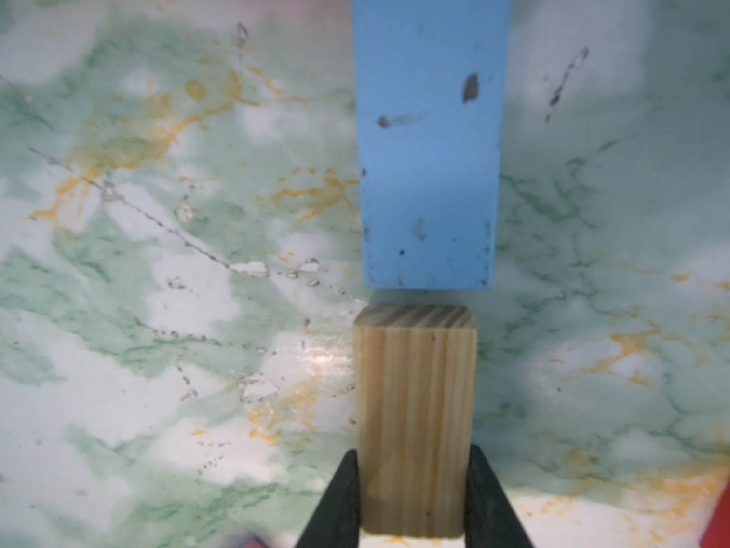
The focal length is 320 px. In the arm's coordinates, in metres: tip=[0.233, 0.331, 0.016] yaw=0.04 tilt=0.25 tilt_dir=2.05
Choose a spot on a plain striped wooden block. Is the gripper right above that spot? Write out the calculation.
Plain striped wooden block: at (414, 416)
Spot straight below the gripper: (401, 467)
Offset right in the image: about 0.004 m
Offset up in the image: about 0.025 m
Image right, in the arm's axes = (cos(yaw), sin(yaw)) = (cos(0.04), sin(0.04)) = (0.999, 0.040)
Image up, in the arm's axes = (-sin(yaw), cos(yaw)) = (-0.040, 0.999)
Move = offset right * image right + offset up * image up = 0.004 * (0.999, 0.040) + 0.025 * (-0.040, 0.999) = (0.003, 0.025) m
Target = tip + move = (0.233, 0.331) + (0.003, 0.025) = (0.236, 0.356) m
Length of the move = sqrt(0.003^2 + 0.025^2) = 0.025 m
Lined up (within 0.02 m)? 0.025 >= 0.02, so no
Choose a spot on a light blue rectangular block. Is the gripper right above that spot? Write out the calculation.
Light blue rectangular block: at (427, 150)
Spot straight below the gripper: (401, 467)
Offset right in the image: about 0.005 m
Offset up in the image: about 0.081 m
Image right, in the arm's axes = (cos(yaw), sin(yaw)) = (cos(0.04), sin(0.04)) = (0.999, 0.040)
Image up, in the arm's axes = (-sin(yaw), cos(yaw)) = (-0.040, 0.999)
Move = offset right * image right + offset up * image up = 0.005 * (0.999, 0.040) + 0.081 * (-0.040, 0.999) = (0.002, 0.081) m
Target = tip + move = (0.233, 0.331) + (0.002, 0.081) = (0.235, 0.412) m
Length of the move = sqrt(0.002^2 + 0.081^2) = 0.081 m
Lined up (within 0.02 m)? 0.081 >= 0.02, so no
